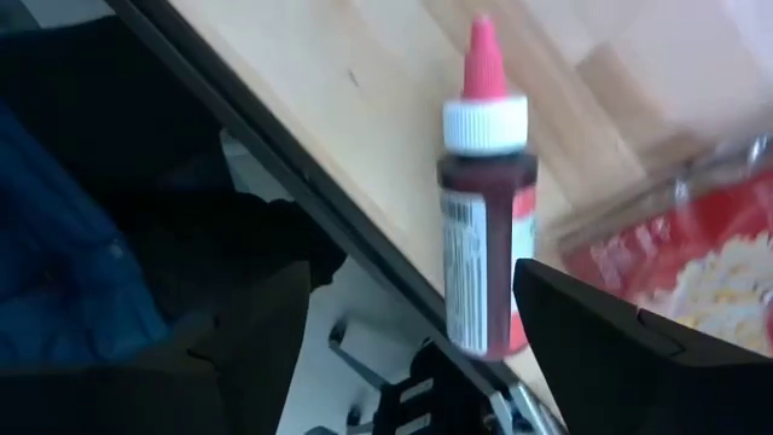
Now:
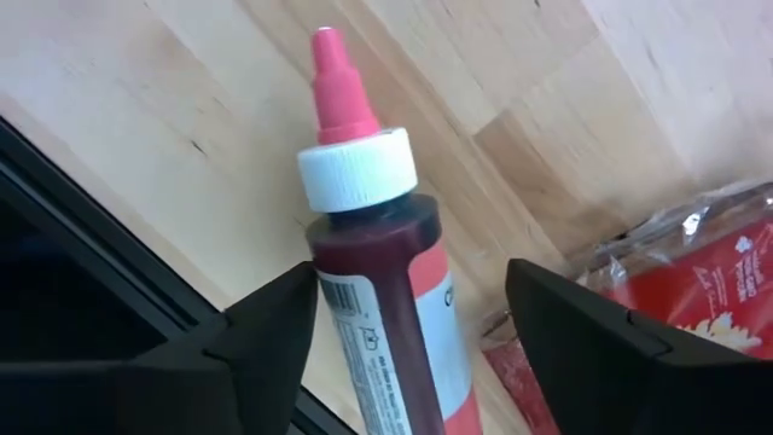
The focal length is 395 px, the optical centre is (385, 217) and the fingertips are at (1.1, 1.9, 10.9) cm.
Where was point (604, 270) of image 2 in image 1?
[669, 192]
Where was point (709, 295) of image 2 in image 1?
[768, 211]
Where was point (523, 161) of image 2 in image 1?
[617, 88]
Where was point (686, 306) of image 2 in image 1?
[746, 220]
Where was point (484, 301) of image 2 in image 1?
[568, 209]
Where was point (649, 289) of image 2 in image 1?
[710, 207]
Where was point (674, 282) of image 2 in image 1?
[735, 199]
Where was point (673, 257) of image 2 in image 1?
[735, 179]
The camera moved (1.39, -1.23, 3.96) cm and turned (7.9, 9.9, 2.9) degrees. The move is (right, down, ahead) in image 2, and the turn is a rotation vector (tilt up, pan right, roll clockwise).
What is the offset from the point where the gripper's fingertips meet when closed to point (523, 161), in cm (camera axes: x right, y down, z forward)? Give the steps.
In image 1: (617, 88)
Lens distortion: small, but the shift is too small to rely on once the turn is undone
Depth by eye ≈ 11.8 cm
Right of the camera = (x - centre x) × depth / focal length = (523 - 385) × 11.8 / 395 = 4.1 cm
Down from the camera = (y - centre y) × depth / focal length = (161 - 217) × 11.8 / 395 = -1.7 cm
Offset = (right, down, depth) - fingertips = (4.1, -1.7, 11.8) - (1.1, 1.9, 10.9) = (3.0, -3.6, 0.9) cm
Between the fingers? no
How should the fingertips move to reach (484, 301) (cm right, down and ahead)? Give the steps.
In image 1: (568, 209)
Lens distortion: small
Corrected for the turn = (568, 209) rotated by (-7.9, -9.9, -2.9) degrees = (492, 256)
Parallax in y = 256 - 301 = -45 px
Pixels from centre = 256 - 217 = 39 px
Depth = (focal length × move down - pixels from centre × move ahead) / parallax = (395 × (-1.23) - 39 × 3.96) / (-45) = (-485.85 - 154.44) / (-45) = -640.29 / (-45) = 14.2 cm
Right of the camera = (x - centre x) × depth / focal length = (484 - 385) × 14.2 / 395 = 3.6 cm
Down from the camera = (y - centre y) × depth / focal length = (301 - 217) × 14.2 / 395 = 3.0 cm
Offset = (right, down, depth) - fingertips = (3.6, 3.0, 14.2) - (1.1, 1.9, 10.9) = (2.5, 1.1, 3.3) cm
Between the fingers? no
